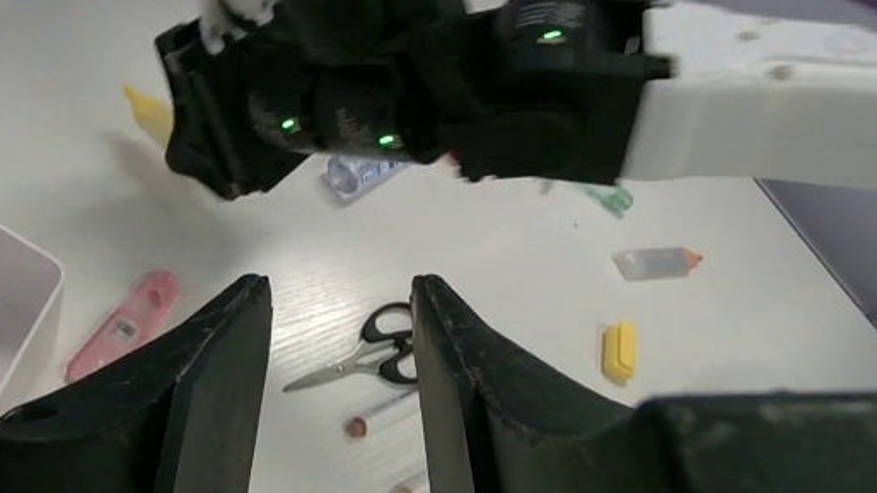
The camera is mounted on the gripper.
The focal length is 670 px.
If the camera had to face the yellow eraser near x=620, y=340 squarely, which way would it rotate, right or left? right
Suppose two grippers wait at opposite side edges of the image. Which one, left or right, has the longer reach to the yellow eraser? left
